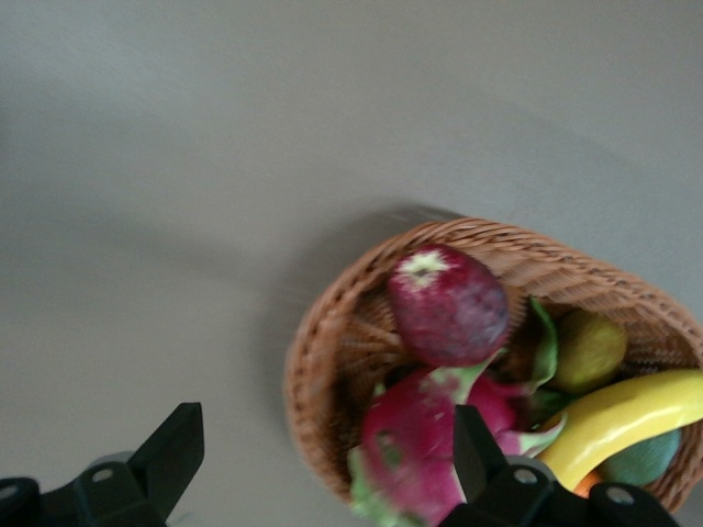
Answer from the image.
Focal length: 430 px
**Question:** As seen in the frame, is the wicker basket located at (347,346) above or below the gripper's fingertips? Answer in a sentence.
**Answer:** The wicker basket located at (347,346) appears above the gripper's fingertips in the frame.

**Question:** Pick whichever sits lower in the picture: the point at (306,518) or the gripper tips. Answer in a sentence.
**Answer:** In the picture, the point at (306,518) appears lower than the gripper tips.

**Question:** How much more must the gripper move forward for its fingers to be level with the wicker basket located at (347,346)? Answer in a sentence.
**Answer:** I'd say 15.6cm.

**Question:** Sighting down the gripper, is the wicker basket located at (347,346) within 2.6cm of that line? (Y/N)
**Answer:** Y.

